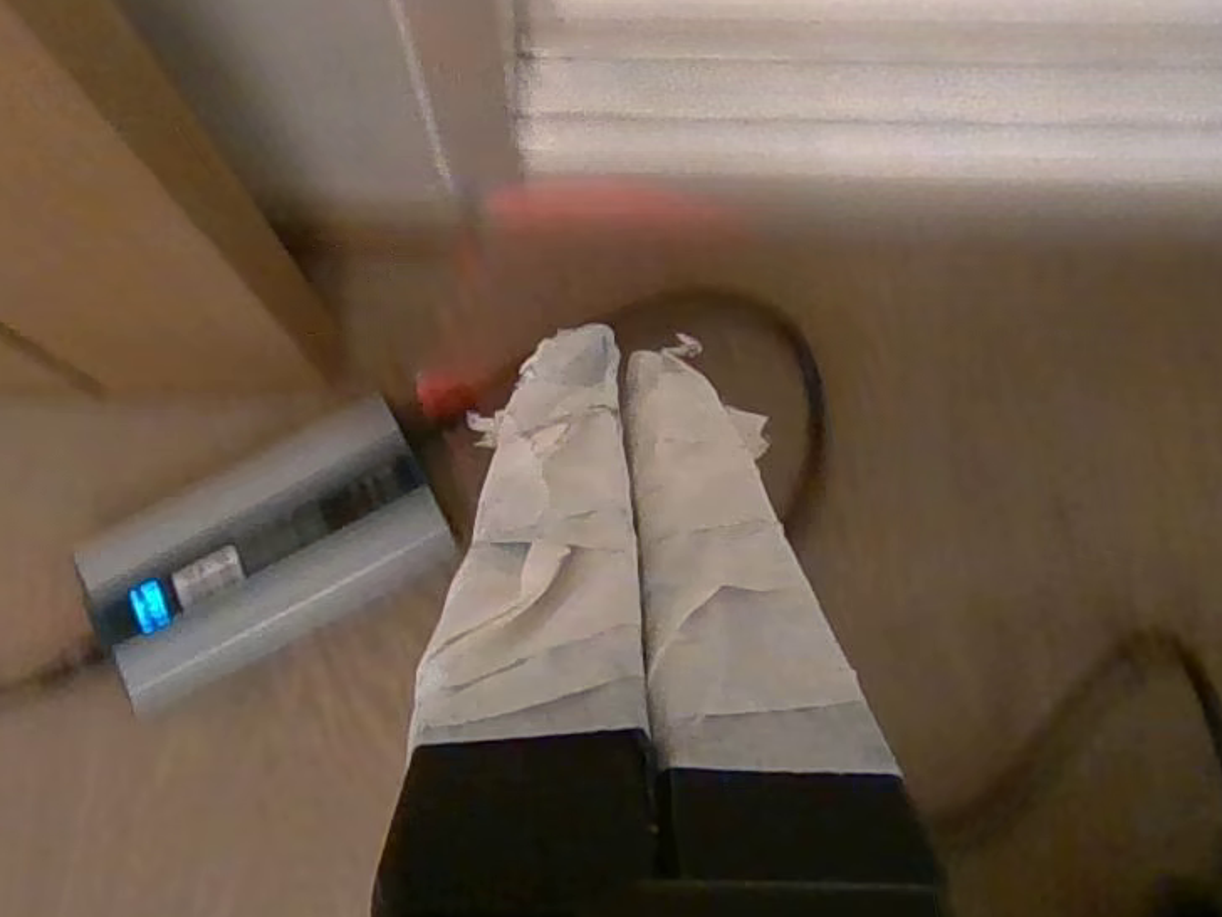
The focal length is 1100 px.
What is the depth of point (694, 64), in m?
0.72
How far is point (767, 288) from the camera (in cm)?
75.0
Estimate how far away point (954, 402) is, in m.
0.72
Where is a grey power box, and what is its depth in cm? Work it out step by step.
Position in the image: (297, 534)
Edges: (97, 636), (421, 473)
Apparent span = √((421 - 97)² + (636 - 473)²) = 363 px
Physical span ≈ 22.0 cm
Distance from the camera = focal length × physical span / apparent span = 1100 × 22.0 / 363 = 66.7 cm
